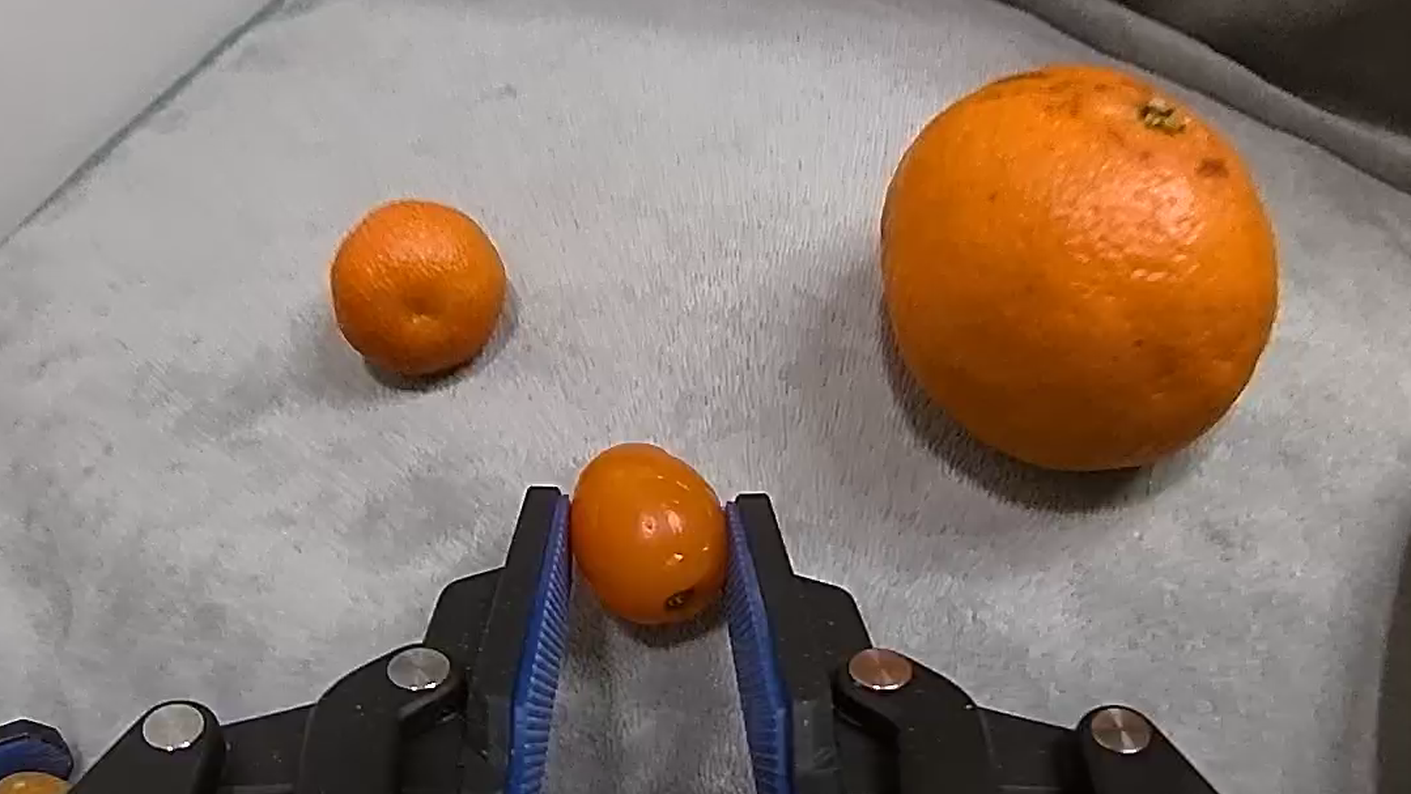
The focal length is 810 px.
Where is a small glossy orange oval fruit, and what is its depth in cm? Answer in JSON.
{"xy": [649, 522], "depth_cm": 11.3}
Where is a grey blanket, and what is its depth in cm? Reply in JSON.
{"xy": [134, 480], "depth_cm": 16.2}
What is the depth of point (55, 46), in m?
0.244
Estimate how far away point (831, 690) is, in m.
0.075
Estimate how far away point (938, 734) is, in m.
0.066
